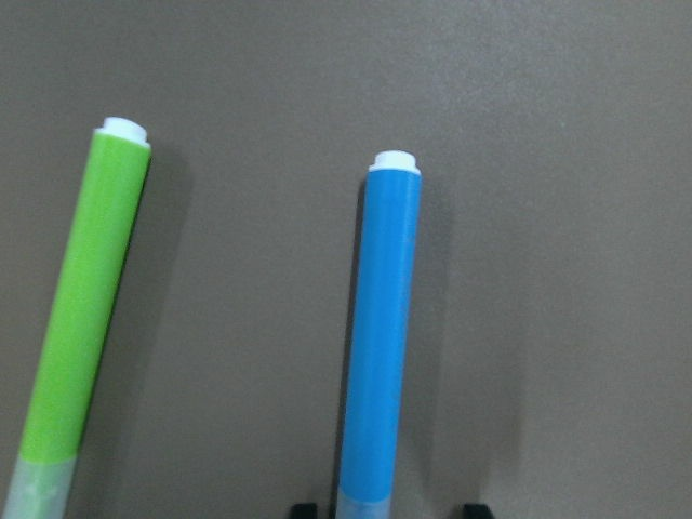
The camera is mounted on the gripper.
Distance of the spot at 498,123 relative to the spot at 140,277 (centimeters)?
Straight line: 11.8 centimeters.
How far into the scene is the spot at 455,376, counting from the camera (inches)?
The camera is 5.9 inches from the spot at 455,376.
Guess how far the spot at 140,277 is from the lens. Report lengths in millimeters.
149 millimeters.
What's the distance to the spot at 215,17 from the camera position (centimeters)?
Depth: 15.1 centimeters.
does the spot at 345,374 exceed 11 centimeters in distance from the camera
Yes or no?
yes
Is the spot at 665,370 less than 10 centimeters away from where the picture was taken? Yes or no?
no
